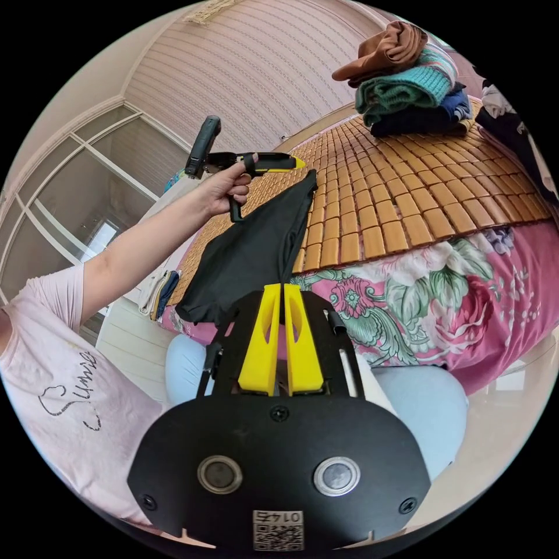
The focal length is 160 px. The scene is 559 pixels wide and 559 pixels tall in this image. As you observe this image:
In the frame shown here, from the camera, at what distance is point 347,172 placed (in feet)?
0.95

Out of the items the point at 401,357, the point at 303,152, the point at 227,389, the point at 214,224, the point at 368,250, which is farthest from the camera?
the point at 214,224

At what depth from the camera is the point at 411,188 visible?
0.16m

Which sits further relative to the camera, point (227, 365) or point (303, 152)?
point (303, 152)

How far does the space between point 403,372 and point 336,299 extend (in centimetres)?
11.5

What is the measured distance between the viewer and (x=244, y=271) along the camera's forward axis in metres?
0.33

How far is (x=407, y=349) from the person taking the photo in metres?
0.13

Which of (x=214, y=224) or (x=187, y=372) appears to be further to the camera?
(x=214, y=224)

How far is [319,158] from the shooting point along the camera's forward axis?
0.45 m

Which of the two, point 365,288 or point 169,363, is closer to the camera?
point 365,288

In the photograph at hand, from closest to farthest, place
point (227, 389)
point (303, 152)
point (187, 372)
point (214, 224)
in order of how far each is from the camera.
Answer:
1. point (227, 389)
2. point (187, 372)
3. point (303, 152)
4. point (214, 224)

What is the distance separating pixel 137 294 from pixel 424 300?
171.1cm

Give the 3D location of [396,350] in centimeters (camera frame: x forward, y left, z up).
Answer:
(13.6, -12.3, -6.8)

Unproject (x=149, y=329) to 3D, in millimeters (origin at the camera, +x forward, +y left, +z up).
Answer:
(1290, 1259, -442)

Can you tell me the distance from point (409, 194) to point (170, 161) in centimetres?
306.7

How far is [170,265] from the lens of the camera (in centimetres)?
138.2

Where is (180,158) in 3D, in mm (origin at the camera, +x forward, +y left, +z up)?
(1783, 1466, 1911)

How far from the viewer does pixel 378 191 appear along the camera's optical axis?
0.20 metres

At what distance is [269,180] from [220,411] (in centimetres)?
87.9

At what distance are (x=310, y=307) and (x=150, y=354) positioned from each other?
1827mm

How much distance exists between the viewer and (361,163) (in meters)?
0.27

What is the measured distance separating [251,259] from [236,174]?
169mm

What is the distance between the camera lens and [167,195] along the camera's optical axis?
4.641ft
